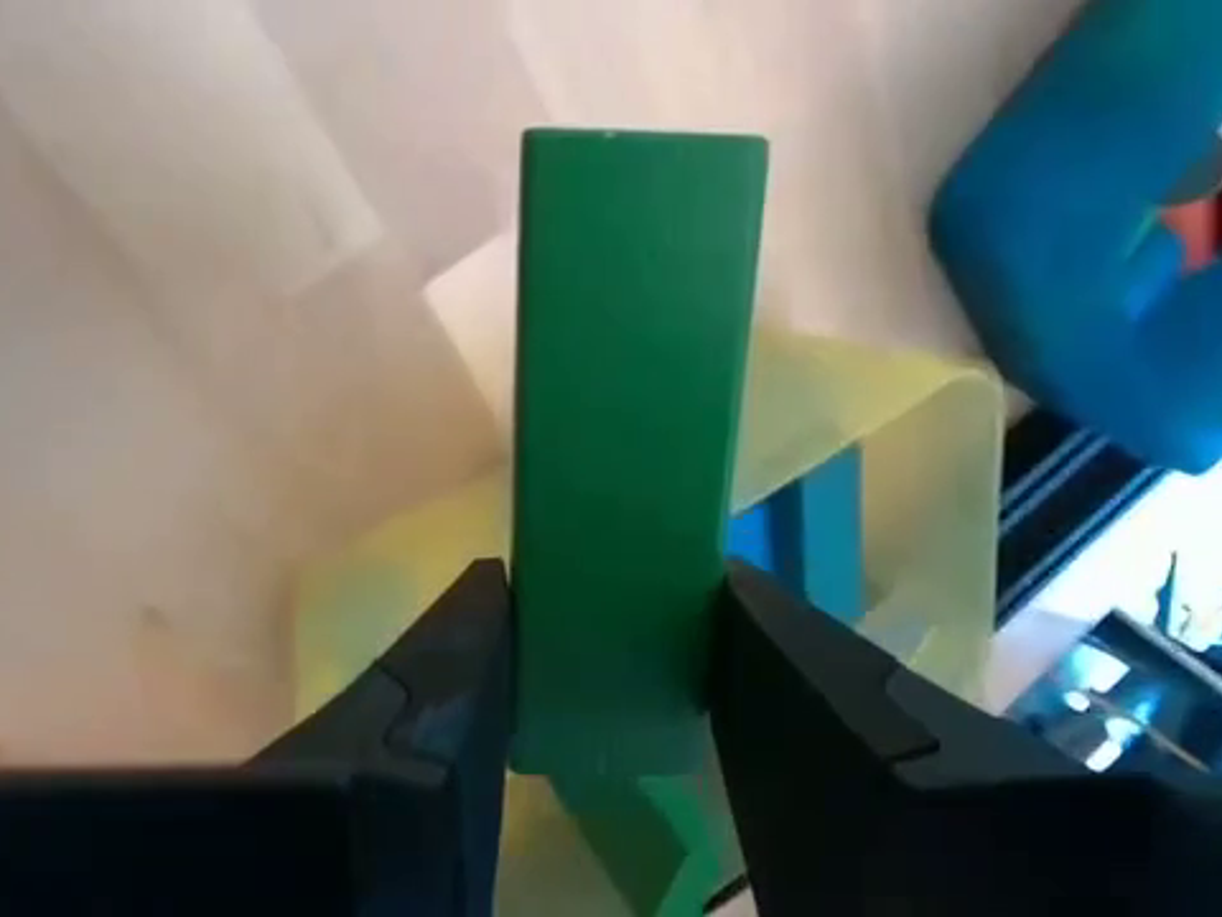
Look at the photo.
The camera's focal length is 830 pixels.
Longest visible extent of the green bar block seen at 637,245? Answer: 69 millimetres
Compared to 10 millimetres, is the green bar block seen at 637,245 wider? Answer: yes
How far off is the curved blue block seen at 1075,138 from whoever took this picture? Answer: 230 millimetres
